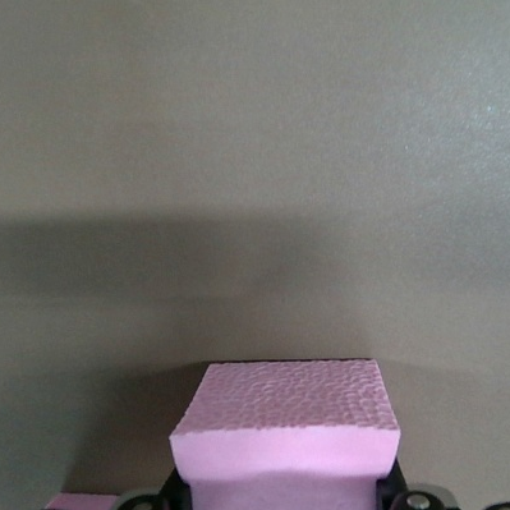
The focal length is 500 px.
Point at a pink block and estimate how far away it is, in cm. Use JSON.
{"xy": [283, 445], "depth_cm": 12.3}
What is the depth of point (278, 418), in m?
0.130
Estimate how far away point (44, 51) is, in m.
0.171
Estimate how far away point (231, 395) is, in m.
0.147
